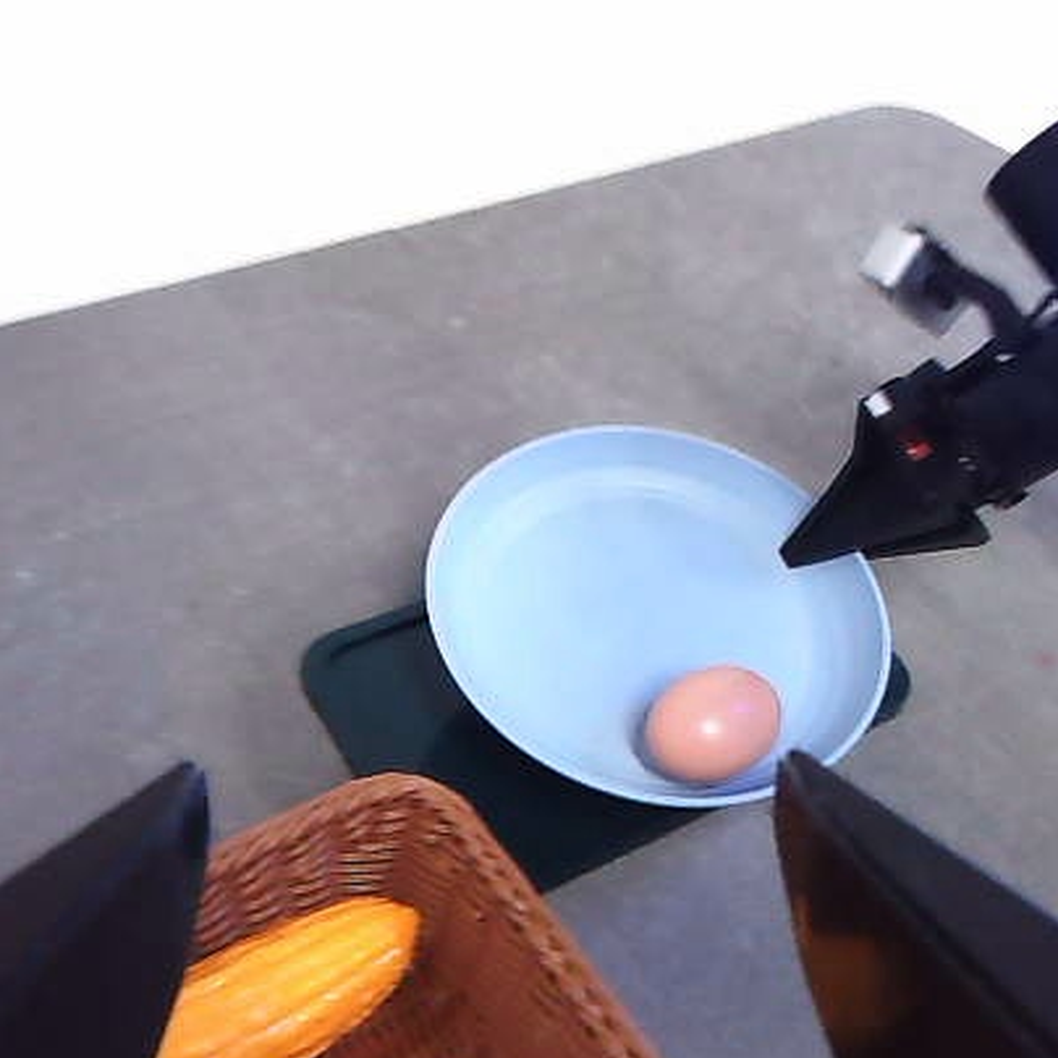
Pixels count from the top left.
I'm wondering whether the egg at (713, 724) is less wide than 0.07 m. Yes
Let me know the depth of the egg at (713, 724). Looks like 514 mm.
